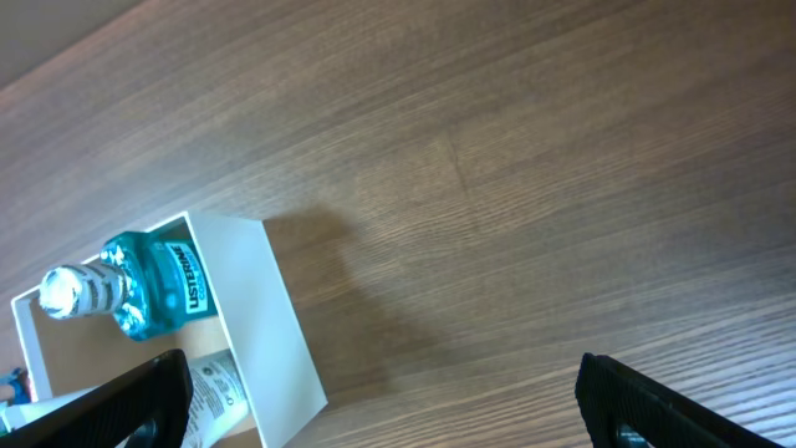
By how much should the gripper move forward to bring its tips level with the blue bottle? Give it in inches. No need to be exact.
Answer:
About 6 inches along the axis.
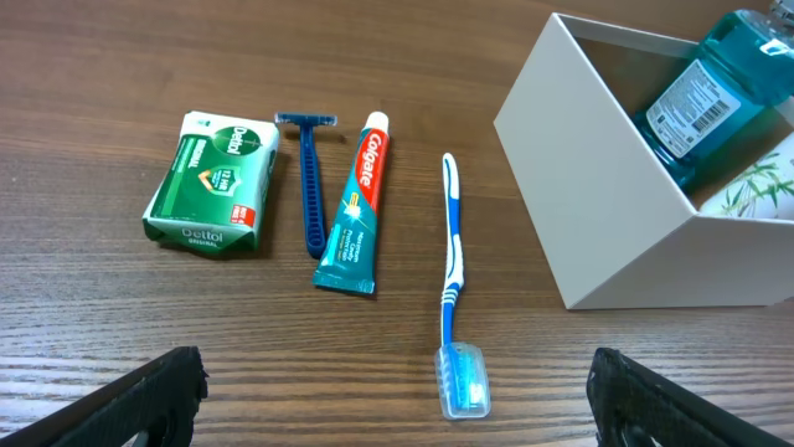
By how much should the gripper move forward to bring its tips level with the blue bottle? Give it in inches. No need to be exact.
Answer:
About 9 inches along the axis.
